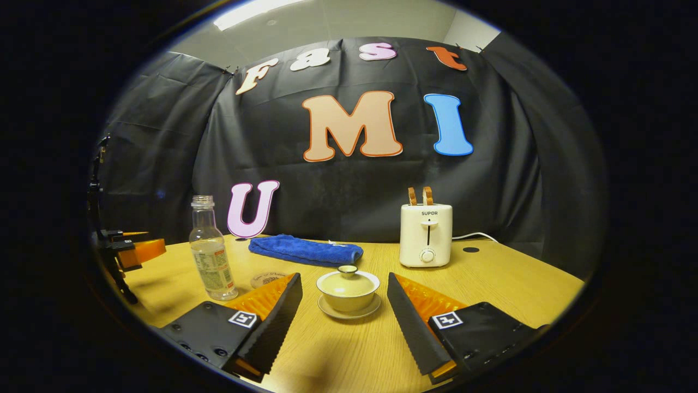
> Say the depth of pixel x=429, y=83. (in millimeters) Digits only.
566
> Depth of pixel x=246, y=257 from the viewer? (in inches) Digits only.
18
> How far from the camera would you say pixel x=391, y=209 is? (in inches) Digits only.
26
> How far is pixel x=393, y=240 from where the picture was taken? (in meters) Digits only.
0.67
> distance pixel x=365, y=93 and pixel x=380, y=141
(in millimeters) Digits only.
270
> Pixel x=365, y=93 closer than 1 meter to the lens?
yes
